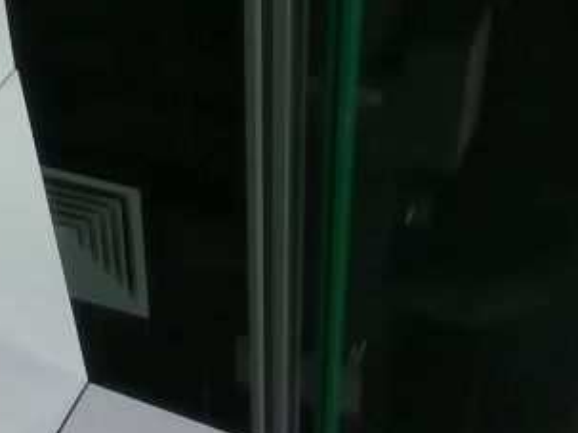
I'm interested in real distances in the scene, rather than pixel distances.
1. Estimate the distance that separates point (296, 357) and point (512, 126).
0.92 m
2. What's the distance from my viewpoint to point (73, 426)?
1.16 m
3. Pick the farther one: point (107, 371) or point (512, 126).
Point (107, 371)
4. What's the straight distance from point (357, 353) over to point (107, 371)?
0.72 m
